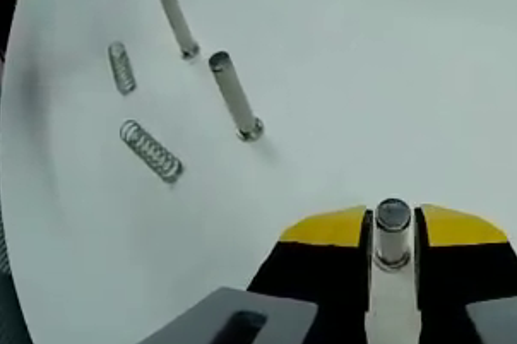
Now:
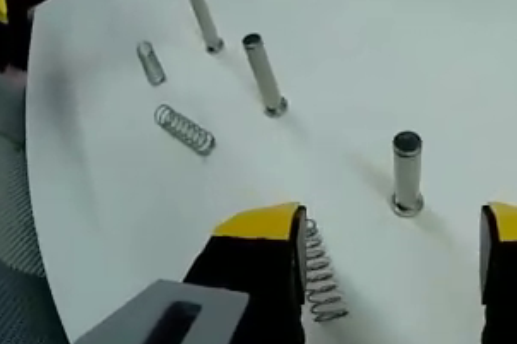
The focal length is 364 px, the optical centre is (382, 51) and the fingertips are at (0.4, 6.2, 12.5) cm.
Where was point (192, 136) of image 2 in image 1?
[158, 159]
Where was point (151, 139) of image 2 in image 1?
[117, 157]
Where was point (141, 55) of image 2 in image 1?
[112, 58]
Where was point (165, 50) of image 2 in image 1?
[138, 53]
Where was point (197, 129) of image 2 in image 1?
[164, 152]
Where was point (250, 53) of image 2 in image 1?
[218, 76]
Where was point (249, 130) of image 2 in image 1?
[220, 155]
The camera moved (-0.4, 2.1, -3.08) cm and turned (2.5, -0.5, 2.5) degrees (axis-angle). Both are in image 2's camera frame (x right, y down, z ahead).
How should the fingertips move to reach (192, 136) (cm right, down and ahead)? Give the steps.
Match in image 1: (158, 159)
Lens distortion: too large to triangulate
Depth ≈ 20.5 cm
Right of the camera ≈ -12.1 cm
Down from the camera ≈ 5.4 cm
Offset = (right, down, depth) − fingertips = (-12.1, 5.4, 20.5) − (0.4, 6.2, 12.5) = (-12.5, -0.8, 8.0) cm
Between the fingers? no
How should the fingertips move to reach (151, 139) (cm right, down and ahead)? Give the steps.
Match in image 1: (117, 157)
Lens distortion: too large to triangulate
Depth ≈ 21.0 cm
Right of the camera ≈ -16.0 cm
Down from the camera ≈ 6.1 cm
Offset = (right, down, depth) − fingertips = (-16.0, 6.1, 21.0) − (0.4, 6.2, 12.5) = (-16.4, -0.1, 8.5) cm
Between the fingers? no
